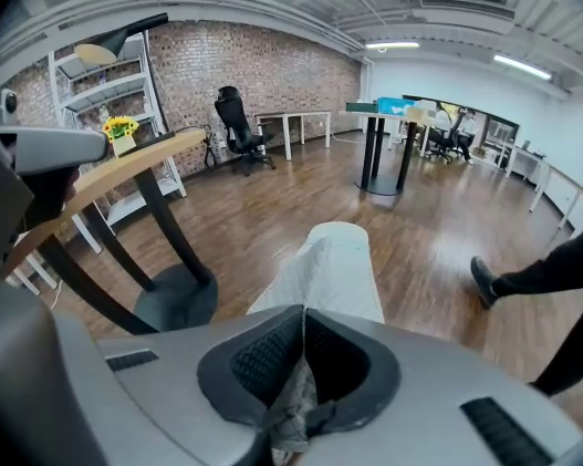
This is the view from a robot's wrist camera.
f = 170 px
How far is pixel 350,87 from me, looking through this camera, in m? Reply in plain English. That's 4.05m.
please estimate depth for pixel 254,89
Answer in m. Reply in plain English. Close to 2.43m.
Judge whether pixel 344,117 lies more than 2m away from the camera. yep
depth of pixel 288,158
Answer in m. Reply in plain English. Approximately 2.70m.
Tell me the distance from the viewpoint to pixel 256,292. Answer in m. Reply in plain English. Approximately 0.87m.
